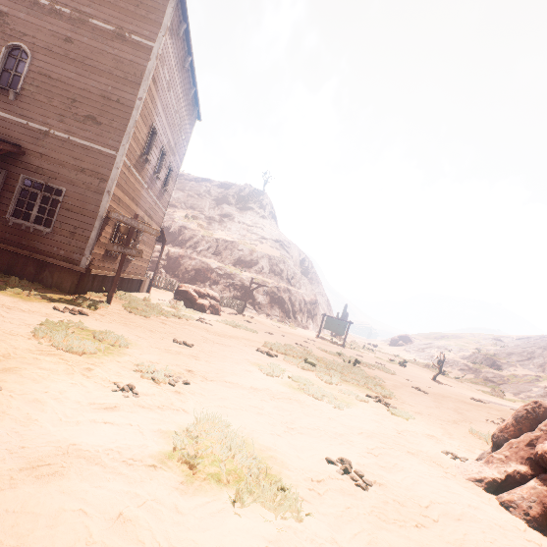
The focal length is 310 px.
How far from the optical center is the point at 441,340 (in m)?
53.8

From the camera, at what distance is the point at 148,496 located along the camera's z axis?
2.47 m

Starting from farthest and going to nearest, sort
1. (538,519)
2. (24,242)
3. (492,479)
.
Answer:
1. (24,242)
2. (492,479)
3. (538,519)

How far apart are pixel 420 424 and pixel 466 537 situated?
4.89m

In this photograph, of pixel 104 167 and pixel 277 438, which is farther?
pixel 104 167

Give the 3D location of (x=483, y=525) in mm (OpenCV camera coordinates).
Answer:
(2522, 3046, 3723)

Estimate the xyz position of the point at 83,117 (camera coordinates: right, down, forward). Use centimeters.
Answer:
(-635, -518, 1056)

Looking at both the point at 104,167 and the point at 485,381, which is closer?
the point at 104,167

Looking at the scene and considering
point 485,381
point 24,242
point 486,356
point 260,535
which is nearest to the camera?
point 260,535

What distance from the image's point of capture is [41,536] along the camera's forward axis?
1861mm

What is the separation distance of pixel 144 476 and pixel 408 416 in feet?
23.7

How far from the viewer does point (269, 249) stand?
3896 centimetres

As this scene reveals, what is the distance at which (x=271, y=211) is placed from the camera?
188ft

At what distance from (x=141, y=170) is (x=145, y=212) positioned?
2.58 metres

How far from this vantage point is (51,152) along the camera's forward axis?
33.9 feet

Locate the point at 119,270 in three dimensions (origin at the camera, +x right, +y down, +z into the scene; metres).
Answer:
(-5.23, -0.07, 10.50)

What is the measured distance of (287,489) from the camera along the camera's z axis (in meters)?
3.11

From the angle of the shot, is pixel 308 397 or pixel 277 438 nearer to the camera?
pixel 277 438

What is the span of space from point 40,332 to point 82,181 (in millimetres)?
6855

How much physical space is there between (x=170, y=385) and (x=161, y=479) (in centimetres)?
256

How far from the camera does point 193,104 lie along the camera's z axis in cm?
1759

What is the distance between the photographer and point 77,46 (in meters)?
10.6

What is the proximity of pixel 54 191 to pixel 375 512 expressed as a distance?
39.7ft
